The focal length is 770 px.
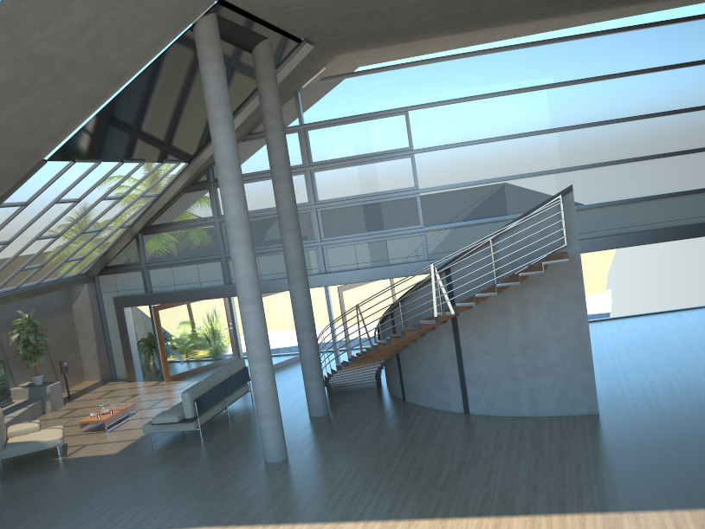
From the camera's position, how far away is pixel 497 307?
12407mm

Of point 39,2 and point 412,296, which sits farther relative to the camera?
point 412,296

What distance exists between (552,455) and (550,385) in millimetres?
1812

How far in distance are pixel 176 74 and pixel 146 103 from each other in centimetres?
76

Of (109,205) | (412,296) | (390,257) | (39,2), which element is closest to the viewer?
(39,2)

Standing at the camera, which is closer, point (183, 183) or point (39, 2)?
point (39, 2)

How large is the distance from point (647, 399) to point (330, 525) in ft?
19.6

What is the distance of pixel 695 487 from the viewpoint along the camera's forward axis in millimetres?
8914

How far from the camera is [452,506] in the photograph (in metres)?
9.40

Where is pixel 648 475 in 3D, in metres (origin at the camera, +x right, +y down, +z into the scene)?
(3.68, 2.63, 9.44)

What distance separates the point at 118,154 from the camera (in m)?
14.2

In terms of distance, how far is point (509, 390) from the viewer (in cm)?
1252

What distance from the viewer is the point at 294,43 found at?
14851 millimetres

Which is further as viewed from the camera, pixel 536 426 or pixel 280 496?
pixel 536 426

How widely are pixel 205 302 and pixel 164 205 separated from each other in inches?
113

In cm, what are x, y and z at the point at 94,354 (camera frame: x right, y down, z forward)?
(-704, 247, 2109)

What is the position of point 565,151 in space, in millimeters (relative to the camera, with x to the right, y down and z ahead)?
(4739, -2497, 17004)

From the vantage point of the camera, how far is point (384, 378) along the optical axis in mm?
16459

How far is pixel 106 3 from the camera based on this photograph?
963 centimetres

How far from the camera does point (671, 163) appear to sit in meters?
16.9

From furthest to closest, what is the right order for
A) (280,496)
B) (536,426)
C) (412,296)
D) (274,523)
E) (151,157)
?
(151,157), (412,296), (536,426), (280,496), (274,523)

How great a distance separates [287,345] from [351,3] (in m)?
9.32

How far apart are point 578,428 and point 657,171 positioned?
7.78m
